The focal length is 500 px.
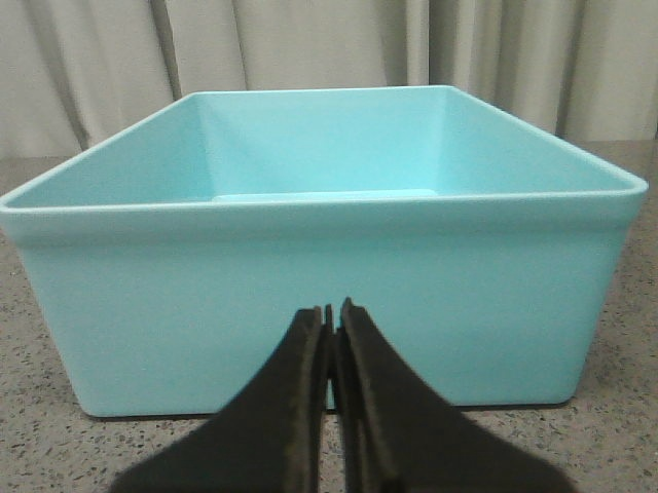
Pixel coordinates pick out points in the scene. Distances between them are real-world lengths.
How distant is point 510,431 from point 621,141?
1.962 ft

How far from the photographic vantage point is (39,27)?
24.71 inches

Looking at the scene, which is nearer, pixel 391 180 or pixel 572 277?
pixel 572 277

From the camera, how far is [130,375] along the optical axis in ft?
0.688

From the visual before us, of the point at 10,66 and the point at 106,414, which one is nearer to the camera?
the point at 106,414

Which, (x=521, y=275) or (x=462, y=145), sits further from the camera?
(x=462, y=145)

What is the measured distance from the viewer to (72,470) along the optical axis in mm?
200

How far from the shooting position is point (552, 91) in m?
0.663

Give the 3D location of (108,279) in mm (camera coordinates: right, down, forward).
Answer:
(-82, 21, 188)

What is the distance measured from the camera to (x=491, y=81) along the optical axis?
27.08 inches

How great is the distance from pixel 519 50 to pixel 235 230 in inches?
23.70

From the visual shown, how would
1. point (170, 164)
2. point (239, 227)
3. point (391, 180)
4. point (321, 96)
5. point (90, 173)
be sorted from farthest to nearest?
point (391, 180)
point (321, 96)
point (170, 164)
point (90, 173)
point (239, 227)

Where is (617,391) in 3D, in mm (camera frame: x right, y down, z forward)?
(131, 76, 231)

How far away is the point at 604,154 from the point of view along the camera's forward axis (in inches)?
24.20

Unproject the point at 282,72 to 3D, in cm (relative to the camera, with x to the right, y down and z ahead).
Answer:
(-6.2, -19.7, 65.6)

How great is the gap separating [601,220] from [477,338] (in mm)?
65

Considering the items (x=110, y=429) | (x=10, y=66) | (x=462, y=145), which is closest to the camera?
(x=110, y=429)

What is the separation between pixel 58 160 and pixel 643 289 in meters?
0.660

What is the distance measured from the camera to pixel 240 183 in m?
0.491

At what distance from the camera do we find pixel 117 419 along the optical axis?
22.5cm

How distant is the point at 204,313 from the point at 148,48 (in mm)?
528

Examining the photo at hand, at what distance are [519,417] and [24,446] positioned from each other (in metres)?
0.210

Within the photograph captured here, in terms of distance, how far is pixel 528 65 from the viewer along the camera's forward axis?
65.8 centimetres
